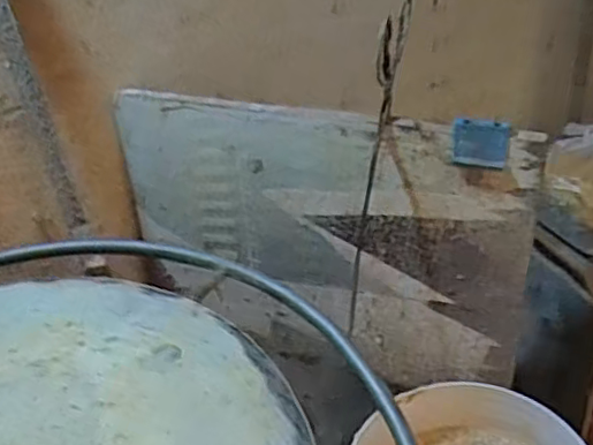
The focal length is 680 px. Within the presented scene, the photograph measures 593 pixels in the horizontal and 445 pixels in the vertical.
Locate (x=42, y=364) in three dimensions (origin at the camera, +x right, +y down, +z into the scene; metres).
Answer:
(-0.261, 0.146, 0.710)

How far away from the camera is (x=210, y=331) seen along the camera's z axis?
72.4 centimetres

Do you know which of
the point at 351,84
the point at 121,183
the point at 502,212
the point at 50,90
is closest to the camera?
the point at 502,212

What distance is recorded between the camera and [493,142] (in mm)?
815

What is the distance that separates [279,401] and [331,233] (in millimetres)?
373

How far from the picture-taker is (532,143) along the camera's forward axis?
80.8cm

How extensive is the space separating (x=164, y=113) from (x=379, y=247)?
359 millimetres

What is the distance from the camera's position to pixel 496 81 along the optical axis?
53.58 inches

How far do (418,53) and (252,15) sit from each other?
13.86 inches

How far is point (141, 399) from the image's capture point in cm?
66.1

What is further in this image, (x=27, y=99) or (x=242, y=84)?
(x=242, y=84)

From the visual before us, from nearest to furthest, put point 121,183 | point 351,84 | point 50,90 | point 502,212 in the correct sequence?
point 502,212
point 50,90
point 121,183
point 351,84

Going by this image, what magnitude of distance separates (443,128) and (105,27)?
480 millimetres

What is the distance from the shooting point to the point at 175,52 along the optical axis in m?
1.012

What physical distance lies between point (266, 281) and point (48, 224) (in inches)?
16.61

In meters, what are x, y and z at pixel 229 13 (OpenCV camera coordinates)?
(-0.100, -0.312, 1.024)

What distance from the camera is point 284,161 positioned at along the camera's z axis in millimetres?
951

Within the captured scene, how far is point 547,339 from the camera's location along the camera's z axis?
1.258 metres

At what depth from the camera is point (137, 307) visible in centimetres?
76.8

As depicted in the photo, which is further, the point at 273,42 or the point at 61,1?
the point at 273,42

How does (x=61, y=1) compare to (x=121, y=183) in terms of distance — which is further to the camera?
(x=121, y=183)

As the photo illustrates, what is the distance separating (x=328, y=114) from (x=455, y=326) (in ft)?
1.193

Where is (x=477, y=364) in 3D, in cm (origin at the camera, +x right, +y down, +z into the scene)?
(26.7, 21.0, 100.0)
